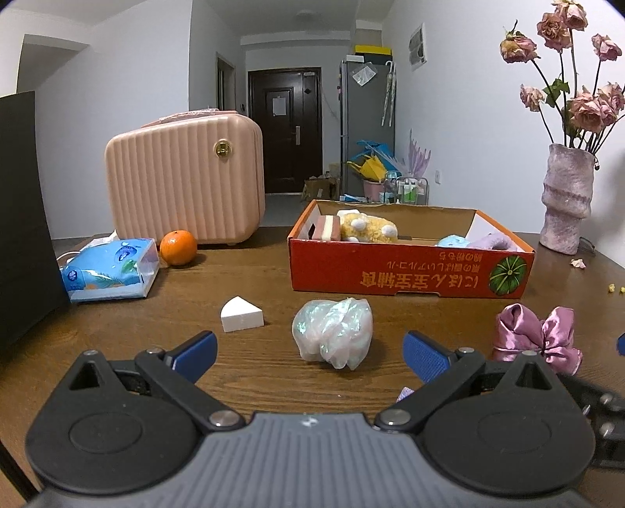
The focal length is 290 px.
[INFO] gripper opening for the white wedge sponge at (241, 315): 4.4 cm.
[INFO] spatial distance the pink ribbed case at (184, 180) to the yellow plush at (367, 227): 32.1 cm.
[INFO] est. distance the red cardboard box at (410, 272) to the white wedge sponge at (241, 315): 20.3 cm.
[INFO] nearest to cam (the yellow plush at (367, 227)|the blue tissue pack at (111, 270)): The blue tissue pack.
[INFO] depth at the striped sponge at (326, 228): 38.2 cm.
